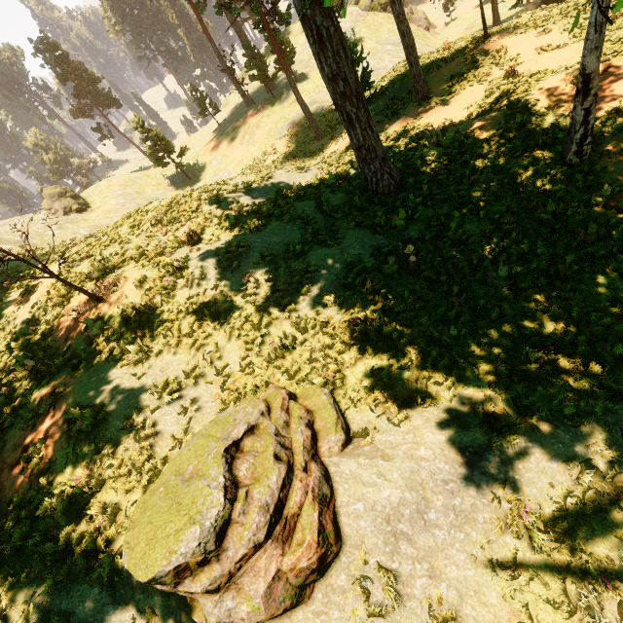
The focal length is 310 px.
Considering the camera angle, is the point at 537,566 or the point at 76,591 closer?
the point at 537,566

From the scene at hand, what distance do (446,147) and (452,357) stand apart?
909cm

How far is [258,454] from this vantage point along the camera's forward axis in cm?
491

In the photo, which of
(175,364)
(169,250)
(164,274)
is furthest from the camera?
(169,250)

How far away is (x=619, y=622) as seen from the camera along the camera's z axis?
4.18 metres

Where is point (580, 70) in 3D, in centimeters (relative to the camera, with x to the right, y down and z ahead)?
(648, -580, 750)

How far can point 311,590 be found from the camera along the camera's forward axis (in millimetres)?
4484

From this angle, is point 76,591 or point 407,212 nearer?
point 76,591

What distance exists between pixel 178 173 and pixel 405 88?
114 feet

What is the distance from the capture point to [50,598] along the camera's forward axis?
202 inches

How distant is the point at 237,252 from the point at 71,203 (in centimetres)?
3859

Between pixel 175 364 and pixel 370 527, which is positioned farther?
pixel 175 364

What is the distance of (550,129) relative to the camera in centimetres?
1019

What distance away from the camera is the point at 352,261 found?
9.34m

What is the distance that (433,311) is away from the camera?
7309 mm

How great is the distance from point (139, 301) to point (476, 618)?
10451 millimetres

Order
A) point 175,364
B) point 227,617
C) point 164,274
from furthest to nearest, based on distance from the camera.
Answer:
point 164,274, point 175,364, point 227,617

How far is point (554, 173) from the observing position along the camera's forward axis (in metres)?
9.13

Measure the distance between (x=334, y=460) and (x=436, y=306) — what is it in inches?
170

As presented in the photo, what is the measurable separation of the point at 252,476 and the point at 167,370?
4542mm

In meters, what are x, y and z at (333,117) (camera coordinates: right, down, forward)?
(2.27, -20.16, 32.34)

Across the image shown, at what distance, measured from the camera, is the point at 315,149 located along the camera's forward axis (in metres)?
30.3

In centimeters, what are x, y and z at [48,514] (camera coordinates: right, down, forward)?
(-526, 405, 622)
